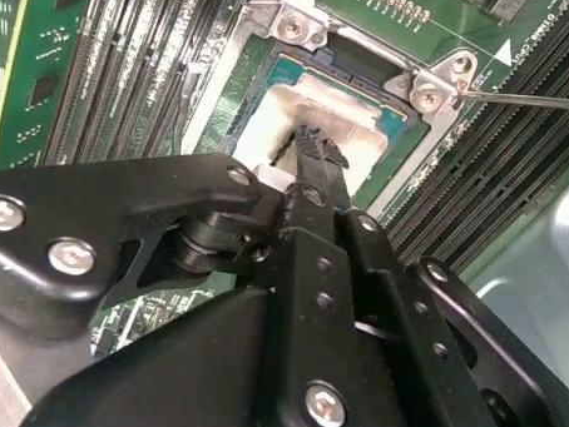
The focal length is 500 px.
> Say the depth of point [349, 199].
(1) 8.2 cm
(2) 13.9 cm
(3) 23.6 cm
2
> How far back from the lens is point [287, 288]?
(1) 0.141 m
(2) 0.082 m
2
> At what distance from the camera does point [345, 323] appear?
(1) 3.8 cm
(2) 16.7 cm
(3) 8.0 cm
3
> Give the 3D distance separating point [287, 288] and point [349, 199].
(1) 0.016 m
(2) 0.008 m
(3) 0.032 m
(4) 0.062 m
4
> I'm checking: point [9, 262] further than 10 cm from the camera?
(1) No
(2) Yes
1
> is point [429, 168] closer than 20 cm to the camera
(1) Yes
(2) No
1
